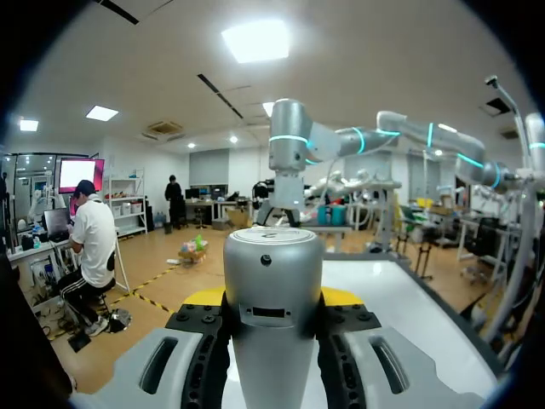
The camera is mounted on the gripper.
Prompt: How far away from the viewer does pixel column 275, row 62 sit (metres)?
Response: 1.647

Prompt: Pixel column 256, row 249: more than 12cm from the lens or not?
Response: no

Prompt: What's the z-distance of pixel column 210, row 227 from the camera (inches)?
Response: 197.4

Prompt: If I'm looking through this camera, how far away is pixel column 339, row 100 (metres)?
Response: 2.499

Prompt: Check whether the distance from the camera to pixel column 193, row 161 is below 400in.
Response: yes

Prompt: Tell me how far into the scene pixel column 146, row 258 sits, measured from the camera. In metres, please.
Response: 2.347

